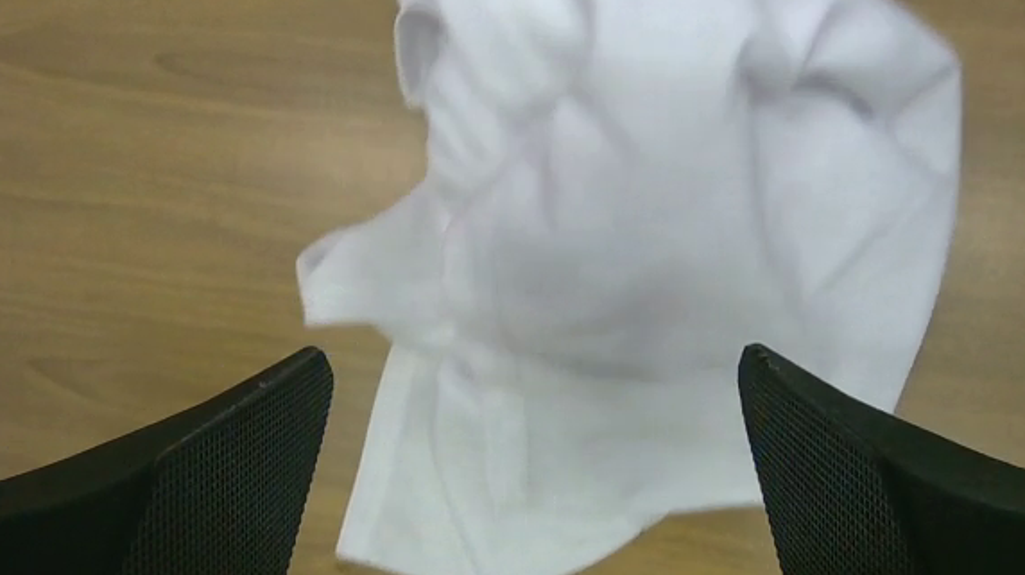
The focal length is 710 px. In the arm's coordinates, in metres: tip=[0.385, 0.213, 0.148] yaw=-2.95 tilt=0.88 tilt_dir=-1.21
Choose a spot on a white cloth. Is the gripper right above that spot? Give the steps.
White cloth: pixel (635, 203)
Spot straight below the gripper: (573, 337)
Error right in the image: about 0.021 m
Error up in the image: about 0.036 m
Image right, in the arm's axes = (cos(yaw), sin(yaw)) = (cos(-2.95), sin(-2.95)) = (-0.982, -0.190)
Image up, in the arm's axes = (-sin(yaw), cos(yaw)) = (0.190, -0.982)
Move = error right * image right + error up * image up = 0.021 * (-0.982, -0.190) + 0.036 * (0.190, -0.982) = (-0.014, -0.039) m
Target = tip + move = (0.385, 0.213) + (-0.014, -0.039) = (0.371, 0.174) m
Distance to move = sqrt((-0.014)^2 + (-0.039)^2) = 0.041 m
Lined up (within 0.02 m)? 0.041 >= 0.02, so no
